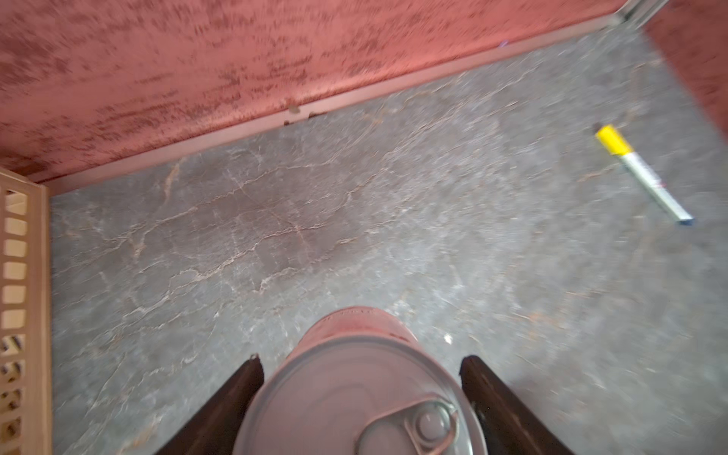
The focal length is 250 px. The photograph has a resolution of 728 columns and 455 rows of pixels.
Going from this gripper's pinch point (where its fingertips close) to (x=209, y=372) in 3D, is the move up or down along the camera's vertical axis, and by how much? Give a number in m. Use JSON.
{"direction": "down", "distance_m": 0.081}

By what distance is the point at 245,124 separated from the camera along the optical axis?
0.33 meters

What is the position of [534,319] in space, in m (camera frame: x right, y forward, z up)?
(0.183, 0.269, -0.093)

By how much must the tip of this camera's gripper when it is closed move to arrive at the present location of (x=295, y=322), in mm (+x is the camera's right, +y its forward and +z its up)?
(-67, 163, -41)

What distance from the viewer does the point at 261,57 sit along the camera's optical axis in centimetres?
27.2

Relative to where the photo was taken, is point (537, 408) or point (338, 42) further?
point (338, 42)

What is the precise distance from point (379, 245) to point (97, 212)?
1.020ft

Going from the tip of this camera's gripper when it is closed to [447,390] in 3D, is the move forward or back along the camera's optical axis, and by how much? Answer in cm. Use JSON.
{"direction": "back", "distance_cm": 1.7}

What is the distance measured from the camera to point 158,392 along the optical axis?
0.24 metres

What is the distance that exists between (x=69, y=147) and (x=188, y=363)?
259 millimetres

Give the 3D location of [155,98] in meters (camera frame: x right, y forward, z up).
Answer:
(-0.216, 0.268, 0.125)

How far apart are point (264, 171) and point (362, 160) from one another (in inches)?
4.59

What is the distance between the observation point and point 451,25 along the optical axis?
0.33 metres

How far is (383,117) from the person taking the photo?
326 mm

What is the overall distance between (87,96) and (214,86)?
0.11 meters

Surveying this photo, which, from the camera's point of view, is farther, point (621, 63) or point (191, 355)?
point (621, 63)

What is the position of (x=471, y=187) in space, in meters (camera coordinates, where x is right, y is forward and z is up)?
(0.132, 0.305, 0.042)

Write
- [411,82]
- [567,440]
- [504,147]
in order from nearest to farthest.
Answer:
1. [567,440]
2. [504,147]
3. [411,82]

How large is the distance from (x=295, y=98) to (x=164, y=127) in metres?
0.16

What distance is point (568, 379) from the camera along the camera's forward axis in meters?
0.26

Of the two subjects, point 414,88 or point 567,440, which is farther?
point 414,88

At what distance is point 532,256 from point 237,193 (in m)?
0.34

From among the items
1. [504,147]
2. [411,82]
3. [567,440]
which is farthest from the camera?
[411,82]

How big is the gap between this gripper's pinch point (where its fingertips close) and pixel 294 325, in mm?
181

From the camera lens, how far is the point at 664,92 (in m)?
0.35

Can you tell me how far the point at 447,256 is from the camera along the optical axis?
0.28m

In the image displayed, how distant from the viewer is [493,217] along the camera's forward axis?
0.974 feet
